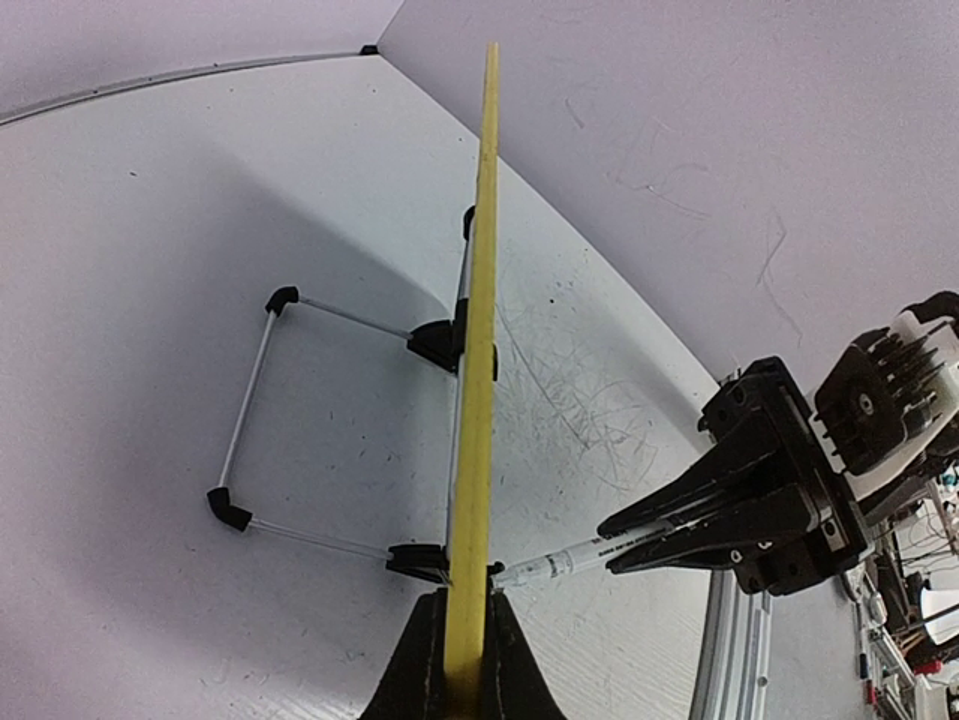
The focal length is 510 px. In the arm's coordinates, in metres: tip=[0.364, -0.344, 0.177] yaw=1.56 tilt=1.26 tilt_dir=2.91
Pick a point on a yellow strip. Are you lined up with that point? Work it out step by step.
Yellow strip: pixel (474, 471)
Going straight down, the gripper lands at: (266, 665)
Gap right in the picture ≈ -0.013 m (measured parallel to the ground, though from here the point appears right of the landing spot)
Gap up in the picture ≈ 0.019 m
Picture right, in the arm's axes = (cos(yaw), sin(yaw)) = (cos(1.56), sin(1.56)) = (0.011, 1.000)
Picture up, in the arm's axes = (-sin(yaw), cos(yaw)) = (-1.000, 0.011)
Move = gap right * picture right + gap up * picture up = -0.013 * (0.011, 1.000) + 0.019 * (-1.000, 0.011) = (-0.019, -0.013) m
Target = tip + move = (0.364, -0.344) + (-0.019, -0.013) = (0.345, -0.357) m
Distance to move = sqrt((-0.019)^2 + (-0.013)^2) = 0.023 m
Lined up (within 0.02 m)? 0.023 >= 0.02, so no
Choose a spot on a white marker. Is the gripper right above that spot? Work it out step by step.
White marker: pixel (597, 551)
Going straight down, the gripper lands at: (266, 665)
Gap right in the picture ≈ 0.079 m
Gap up in the picture ≈ 0.039 m
Picture right, in the arm's axes = (cos(yaw), sin(yaw)) = (cos(1.56), sin(1.56)) = (0.011, 1.000)
Picture up, in the arm's axes = (-sin(yaw), cos(yaw)) = (-1.000, 0.011)
Move = gap right * picture right + gap up * picture up = 0.079 * (0.011, 1.000) + 0.039 * (-1.000, 0.011) = (-0.038, 0.079) m
Target = tip + move = (0.364, -0.344) + (-0.038, 0.079) = (0.326, -0.265) m
Distance to move = sqrt((-0.038)^2 + 0.079^2) = 0.088 m
Lined up (within 0.02 m)? 0.088 >= 0.02, so no
